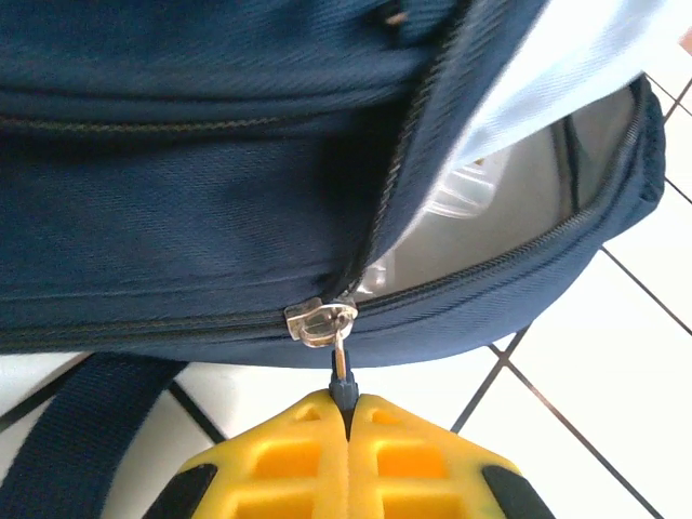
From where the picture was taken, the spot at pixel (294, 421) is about 78 millimetres away.
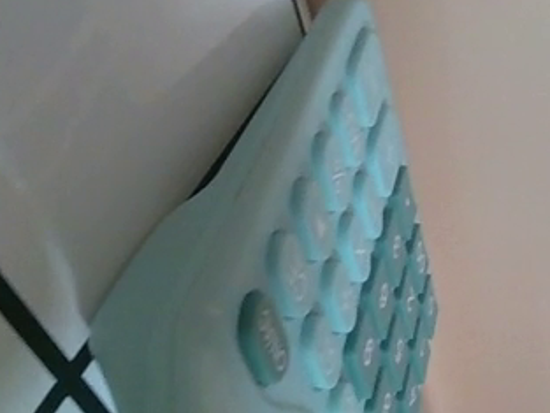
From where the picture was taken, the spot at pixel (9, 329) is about 99 millimetres away.
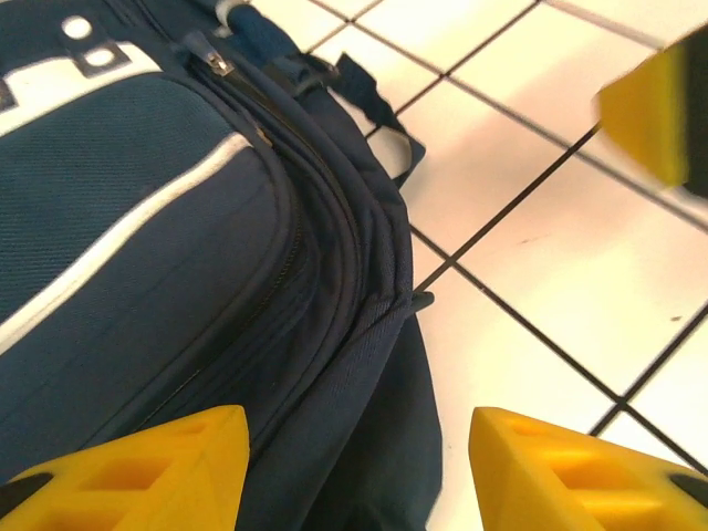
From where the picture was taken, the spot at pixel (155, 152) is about 172 millimetres away.
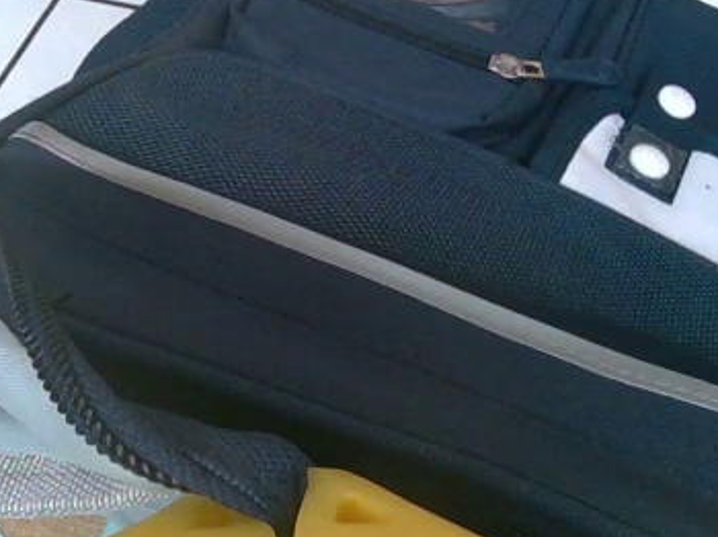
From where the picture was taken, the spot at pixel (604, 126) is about 295 millimetres away.
